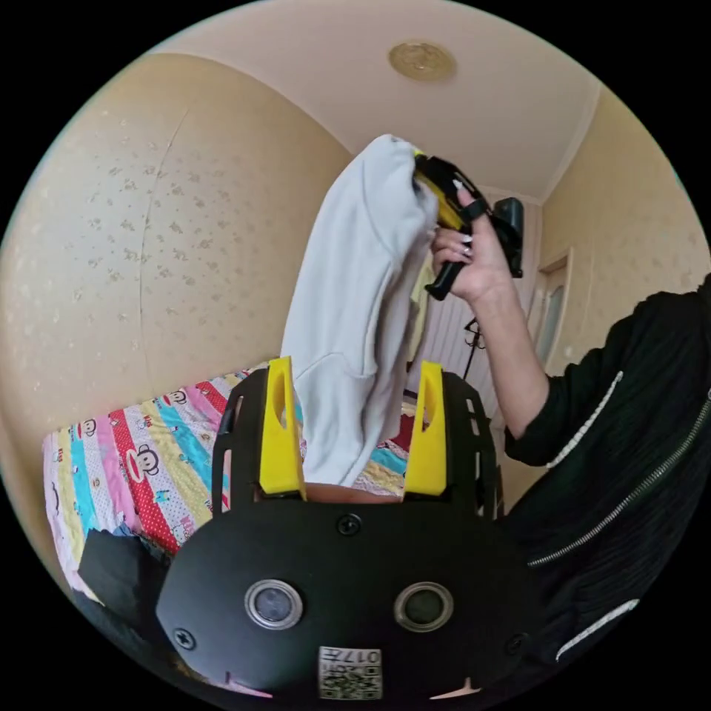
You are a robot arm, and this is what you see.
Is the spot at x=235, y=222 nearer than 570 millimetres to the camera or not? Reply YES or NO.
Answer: NO
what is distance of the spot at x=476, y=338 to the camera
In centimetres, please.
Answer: Its depth is about 242.8 centimetres.
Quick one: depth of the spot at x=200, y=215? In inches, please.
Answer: Depth: 39.7 inches.
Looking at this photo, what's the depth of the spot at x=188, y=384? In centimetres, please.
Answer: The camera is 133.3 centimetres from the spot at x=188, y=384.
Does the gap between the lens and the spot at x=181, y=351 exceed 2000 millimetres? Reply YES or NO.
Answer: NO
